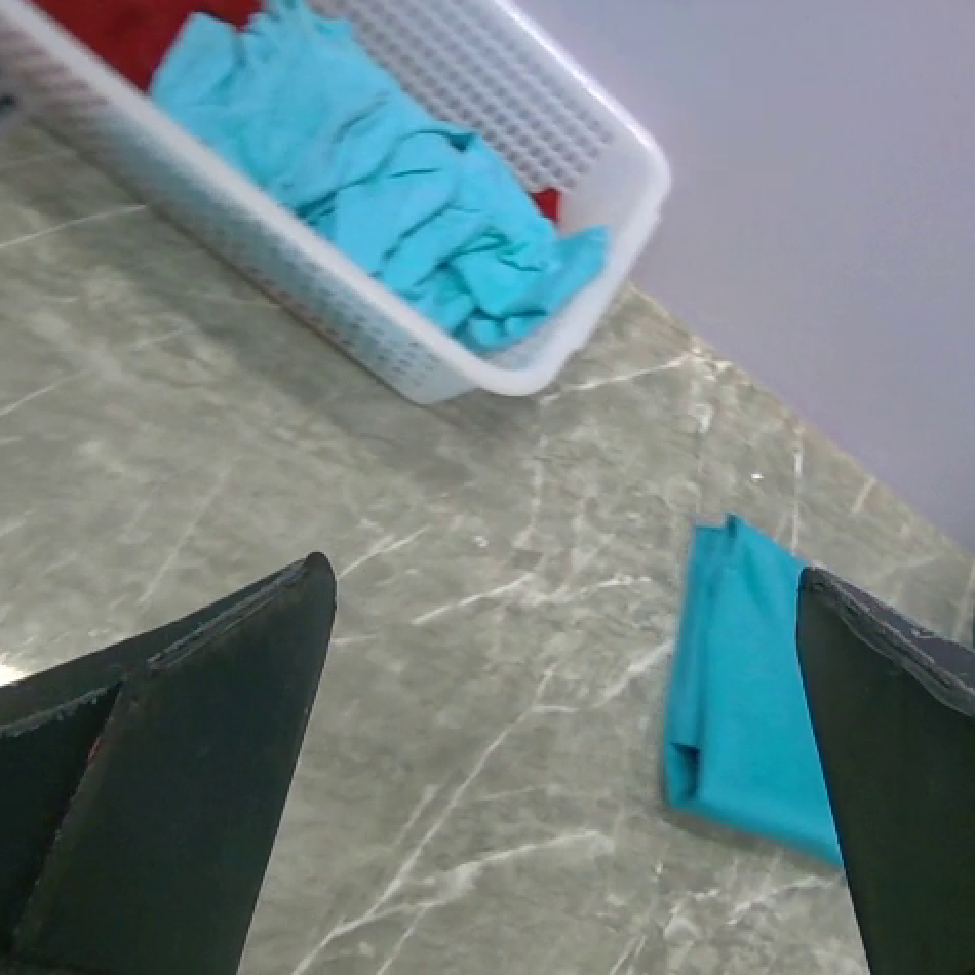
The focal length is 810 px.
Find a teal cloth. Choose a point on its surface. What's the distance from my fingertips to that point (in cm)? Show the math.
Where the fingertips would meet: pixel (562, 583), depth ≈ 14.9 cm
Teal cloth: pixel (742, 744), depth ≈ 48.4 cm
Ahead = object depth − fingertip depth = 48.4 − 14.9 = 33.5 cm
Right of the fingertips ≈ 9.5 cm
Down from the fingertips ≈ 13.7 cm
Total distance = √(ahead² + right² + down²) = √(33.5² + 9.5² + 13.7²) = 37.4 cm
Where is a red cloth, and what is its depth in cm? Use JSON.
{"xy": [130, 29], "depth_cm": 39.5}
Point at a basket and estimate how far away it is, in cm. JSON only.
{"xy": [462, 50], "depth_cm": 52.9}
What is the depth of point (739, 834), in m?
0.499
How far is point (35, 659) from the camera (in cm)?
33.5
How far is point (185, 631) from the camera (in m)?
0.106
